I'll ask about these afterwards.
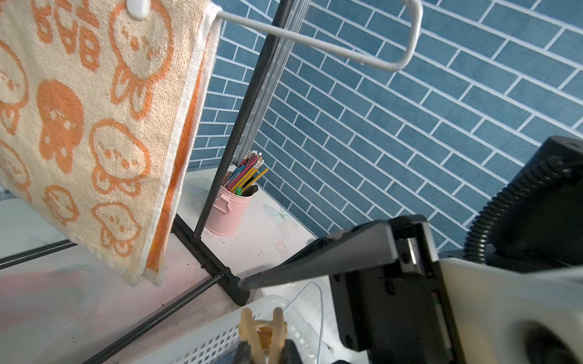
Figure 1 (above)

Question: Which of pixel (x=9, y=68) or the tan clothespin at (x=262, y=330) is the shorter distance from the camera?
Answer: The tan clothespin at (x=262, y=330)

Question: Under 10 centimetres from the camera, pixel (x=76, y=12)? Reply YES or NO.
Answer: NO

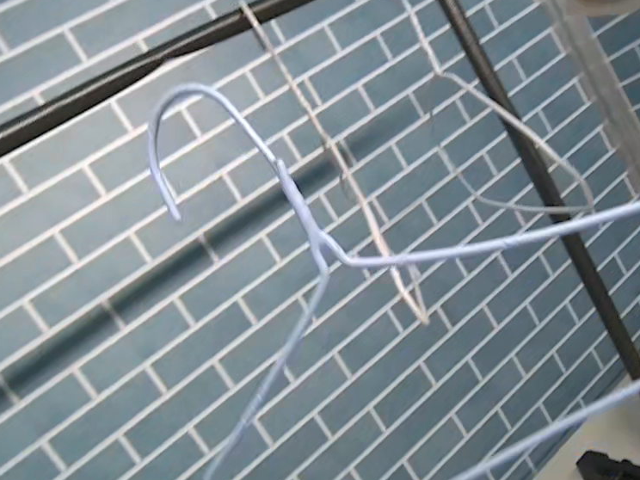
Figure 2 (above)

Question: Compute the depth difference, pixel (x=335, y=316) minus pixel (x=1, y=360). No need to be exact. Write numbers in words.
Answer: Thirteen centimetres

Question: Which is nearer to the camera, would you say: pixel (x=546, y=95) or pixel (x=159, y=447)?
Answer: Pixel (x=159, y=447)

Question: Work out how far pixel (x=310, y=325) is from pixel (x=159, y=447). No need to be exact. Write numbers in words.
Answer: Twenty-one centimetres

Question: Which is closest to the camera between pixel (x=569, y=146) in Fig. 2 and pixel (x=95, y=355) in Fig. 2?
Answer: Pixel (x=95, y=355) in Fig. 2

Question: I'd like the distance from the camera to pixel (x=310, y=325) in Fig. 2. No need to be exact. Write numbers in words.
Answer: Seventy-one centimetres

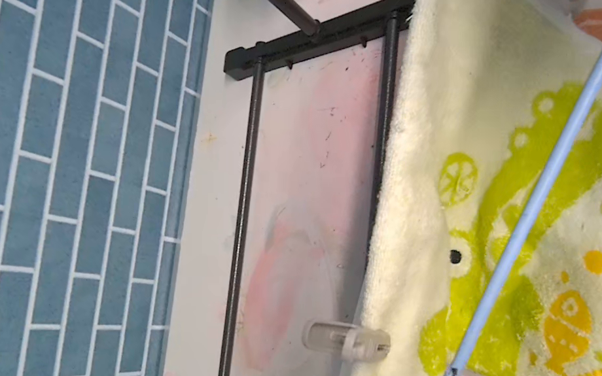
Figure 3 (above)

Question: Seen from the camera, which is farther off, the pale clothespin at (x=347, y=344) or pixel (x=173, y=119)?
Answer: Pixel (x=173, y=119)

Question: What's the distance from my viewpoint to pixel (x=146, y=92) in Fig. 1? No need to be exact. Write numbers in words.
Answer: Twenty centimetres

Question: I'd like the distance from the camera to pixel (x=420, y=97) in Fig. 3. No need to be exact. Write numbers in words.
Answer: Twenty-six centimetres

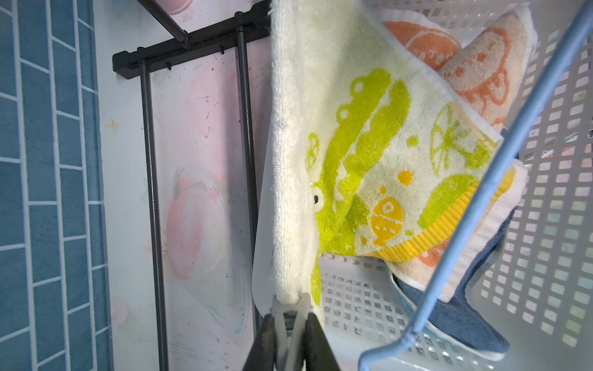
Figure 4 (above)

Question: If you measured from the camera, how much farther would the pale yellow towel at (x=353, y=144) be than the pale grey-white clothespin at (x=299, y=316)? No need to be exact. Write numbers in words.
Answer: Eleven centimetres

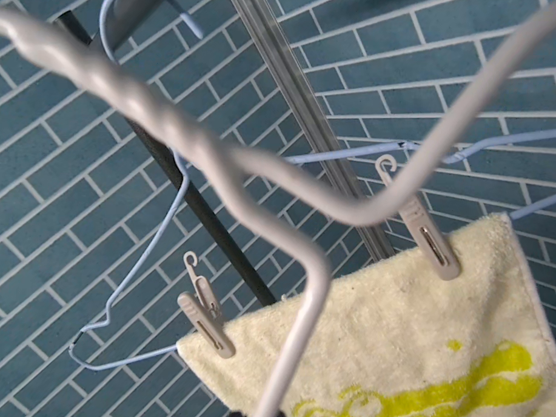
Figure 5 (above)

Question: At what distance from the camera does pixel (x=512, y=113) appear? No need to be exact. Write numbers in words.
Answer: Forty-two centimetres

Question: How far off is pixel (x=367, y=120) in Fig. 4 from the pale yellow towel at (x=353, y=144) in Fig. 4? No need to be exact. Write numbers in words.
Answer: Two centimetres

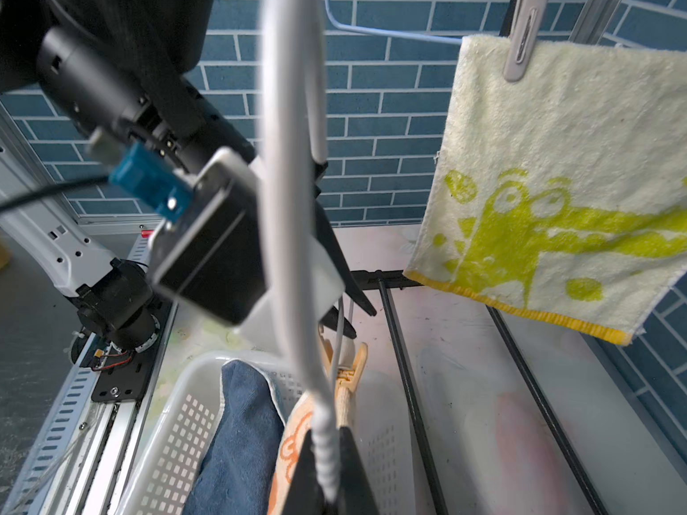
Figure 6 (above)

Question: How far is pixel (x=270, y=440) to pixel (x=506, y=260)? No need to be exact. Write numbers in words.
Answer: Thirty-two centimetres

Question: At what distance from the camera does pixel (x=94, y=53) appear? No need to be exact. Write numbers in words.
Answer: Thirteen centimetres

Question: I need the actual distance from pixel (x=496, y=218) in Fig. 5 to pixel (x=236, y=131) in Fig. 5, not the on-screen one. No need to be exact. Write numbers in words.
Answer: Forty-six centimetres

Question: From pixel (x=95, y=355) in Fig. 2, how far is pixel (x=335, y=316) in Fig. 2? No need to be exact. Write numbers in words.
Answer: Twenty-seven centimetres

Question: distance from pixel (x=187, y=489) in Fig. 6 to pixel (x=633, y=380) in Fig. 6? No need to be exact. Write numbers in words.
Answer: Sixty-seven centimetres

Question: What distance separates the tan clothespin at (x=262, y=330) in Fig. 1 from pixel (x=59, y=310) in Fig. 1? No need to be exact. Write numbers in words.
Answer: Thirty-seven centimetres

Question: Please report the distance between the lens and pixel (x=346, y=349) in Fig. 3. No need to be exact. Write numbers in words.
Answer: Twenty-three centimetres

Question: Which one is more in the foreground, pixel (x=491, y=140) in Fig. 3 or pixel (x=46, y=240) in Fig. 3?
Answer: Pixel (x=491, y=140) in Fig. 3

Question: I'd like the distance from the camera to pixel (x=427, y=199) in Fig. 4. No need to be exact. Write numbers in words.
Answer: Eighteen centimetres

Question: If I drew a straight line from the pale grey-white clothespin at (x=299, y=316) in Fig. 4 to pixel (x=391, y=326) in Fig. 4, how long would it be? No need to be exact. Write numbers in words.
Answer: Sixteen centimetres

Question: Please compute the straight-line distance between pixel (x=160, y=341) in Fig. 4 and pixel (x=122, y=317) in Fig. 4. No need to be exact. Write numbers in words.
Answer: Eleven centimetres

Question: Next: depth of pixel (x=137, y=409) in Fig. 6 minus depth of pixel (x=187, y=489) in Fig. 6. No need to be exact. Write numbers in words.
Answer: Eight centimetres

